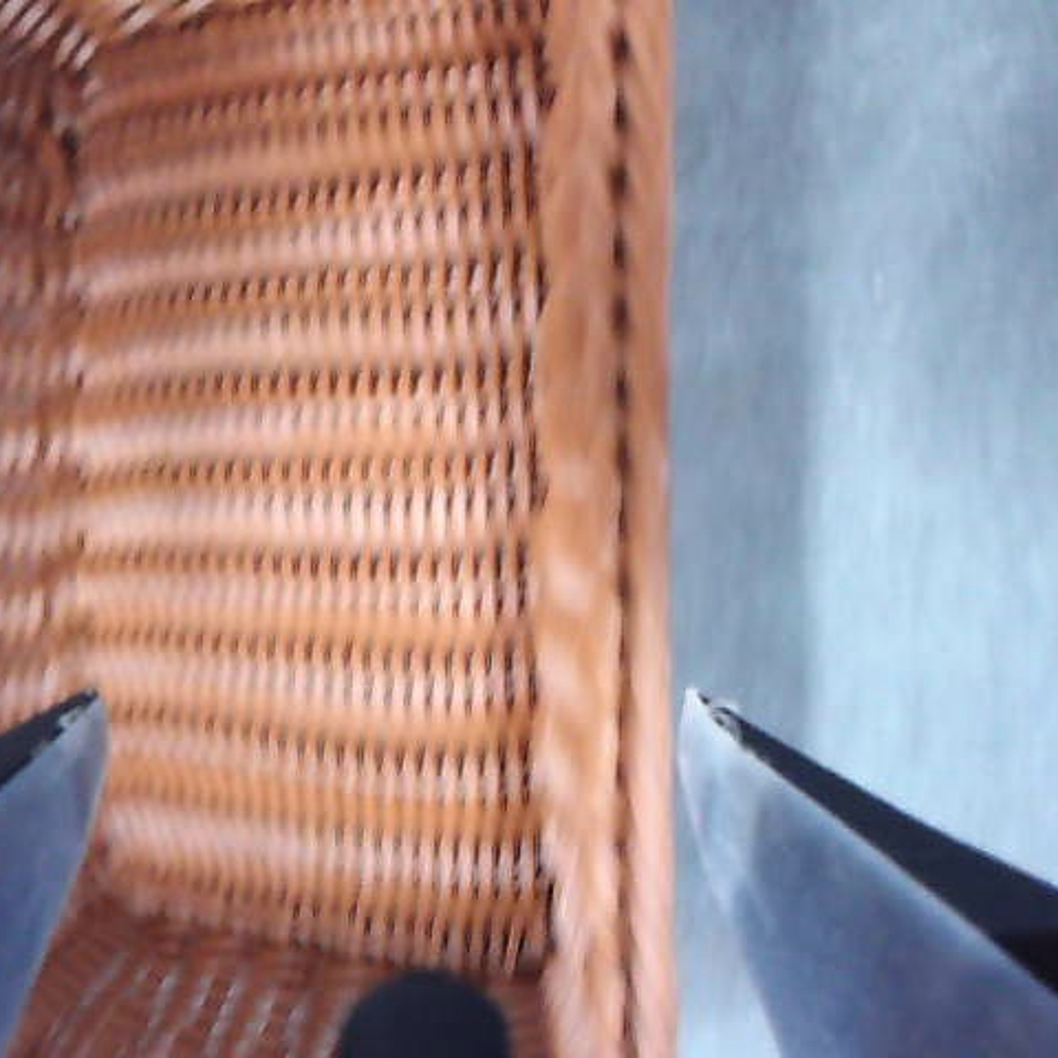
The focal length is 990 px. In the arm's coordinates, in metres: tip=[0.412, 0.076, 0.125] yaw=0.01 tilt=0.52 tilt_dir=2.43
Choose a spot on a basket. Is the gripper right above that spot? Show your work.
Basket: at (583, 441)
Spot straight below the gripper: (551, 645)
Offset right in the picture ≈ 0.010 m
Offset up in the picture ≈ 0.039 m
Picture right, in the arm's axes = (cos(yaw), sin(yaw)) = (cos(0.01), sin(0.01)) = (1.000, 0.010)
Picture up, in the arm's axes = (-sin(yaw), cos(yaw)) = (-0.010, 1.000)
Move = offset right * picture right + offset up * picture up = 0.010 * (1.000, 0.010) + 0.039 * (-0.010, 1.000) = (0.010, 0.039) m
Goal = tip + move = (0.412, 0.076) + (0.010, 0.039) = (0.422, 0.115) m
Length of the move = sqrt(0.010^2 + 0.039^2) = 0.040 m
Lined up (within 0.02 m)? 0.040 >= 0.02, so no
